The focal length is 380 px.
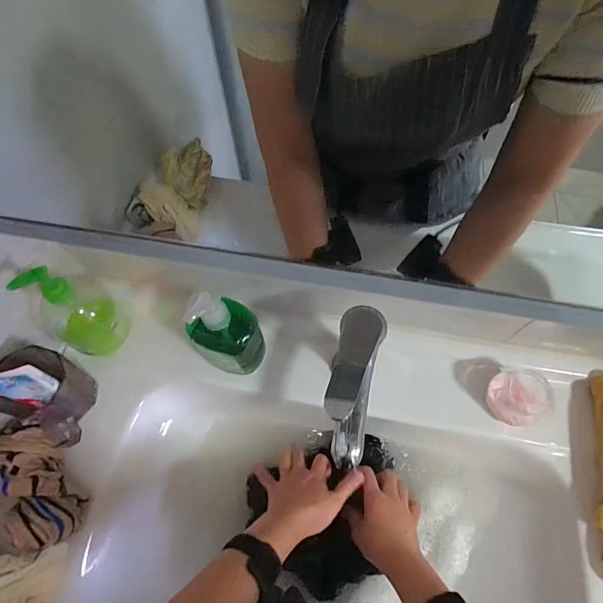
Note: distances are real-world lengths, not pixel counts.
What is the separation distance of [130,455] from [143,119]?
0.500 meters

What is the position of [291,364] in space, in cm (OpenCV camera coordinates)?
(-1.4, 8.8, 52.9)

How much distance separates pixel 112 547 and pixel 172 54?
760 mm

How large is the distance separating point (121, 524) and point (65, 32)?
23.35 inches

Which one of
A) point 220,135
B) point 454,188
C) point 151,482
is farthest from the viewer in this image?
point 220,135

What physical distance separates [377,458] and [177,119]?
26.91 inches

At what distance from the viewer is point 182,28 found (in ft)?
2.262

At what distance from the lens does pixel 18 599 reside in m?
0.384

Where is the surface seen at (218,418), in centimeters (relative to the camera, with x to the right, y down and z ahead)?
(-12.7, 17.9, 58.6)

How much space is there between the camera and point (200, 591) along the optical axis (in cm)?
32.1

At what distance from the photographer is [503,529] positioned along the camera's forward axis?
1.616ft

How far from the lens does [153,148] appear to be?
0.641 m

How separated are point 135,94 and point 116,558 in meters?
0.639

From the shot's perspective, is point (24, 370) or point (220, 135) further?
point (220, 135)

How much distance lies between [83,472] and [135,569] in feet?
0.463

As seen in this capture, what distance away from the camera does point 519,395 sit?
49.2 cm

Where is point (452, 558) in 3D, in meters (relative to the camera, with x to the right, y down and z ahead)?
(0.201, 0.342, 0.509)

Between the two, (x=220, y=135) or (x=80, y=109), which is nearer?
(x=80, y=109)

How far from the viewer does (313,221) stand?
48.8 cm

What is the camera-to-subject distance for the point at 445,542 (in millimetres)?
519

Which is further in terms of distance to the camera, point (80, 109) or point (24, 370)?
point (80, 109)

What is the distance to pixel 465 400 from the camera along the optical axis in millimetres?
540

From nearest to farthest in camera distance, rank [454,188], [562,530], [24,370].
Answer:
[24,370] → [562,530] → [454,188]
